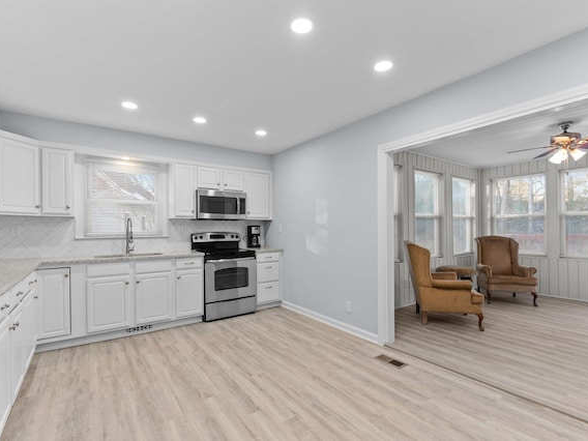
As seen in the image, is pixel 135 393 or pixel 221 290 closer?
pixel 135 393

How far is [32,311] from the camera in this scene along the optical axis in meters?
2.78

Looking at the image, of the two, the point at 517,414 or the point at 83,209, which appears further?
the point at 83,209

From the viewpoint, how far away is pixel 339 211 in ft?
12.8

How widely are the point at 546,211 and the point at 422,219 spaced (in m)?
2.42

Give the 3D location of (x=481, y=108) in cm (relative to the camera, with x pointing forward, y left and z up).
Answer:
(250, -155, 92)

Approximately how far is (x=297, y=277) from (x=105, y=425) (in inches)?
118

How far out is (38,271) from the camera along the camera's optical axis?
3089 mm

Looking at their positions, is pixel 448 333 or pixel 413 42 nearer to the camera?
pixel 413 42

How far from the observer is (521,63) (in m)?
2.27

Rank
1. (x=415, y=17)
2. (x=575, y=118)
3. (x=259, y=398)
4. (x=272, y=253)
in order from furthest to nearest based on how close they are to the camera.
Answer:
1. (x=272, y=253)
2. (x=575, y=118)
3. (x=259, y=398)
4. (x=415, y=17)

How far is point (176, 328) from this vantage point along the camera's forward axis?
393cm

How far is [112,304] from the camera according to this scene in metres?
3.51

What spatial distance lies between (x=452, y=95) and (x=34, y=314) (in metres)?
4.36

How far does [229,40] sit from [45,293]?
121 inches

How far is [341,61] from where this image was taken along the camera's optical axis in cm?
238

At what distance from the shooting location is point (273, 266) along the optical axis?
16.1ft

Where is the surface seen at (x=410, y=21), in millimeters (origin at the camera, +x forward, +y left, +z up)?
(1908, -731, 1250)

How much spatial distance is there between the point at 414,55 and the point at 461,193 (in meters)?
4.58

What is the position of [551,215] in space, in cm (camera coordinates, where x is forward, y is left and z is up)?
(553, -468, 8)

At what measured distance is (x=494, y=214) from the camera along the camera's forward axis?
20.9 ft

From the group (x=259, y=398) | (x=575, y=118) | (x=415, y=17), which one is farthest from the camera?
(x=575, y=118)

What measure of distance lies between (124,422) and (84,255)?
2476 millimetres
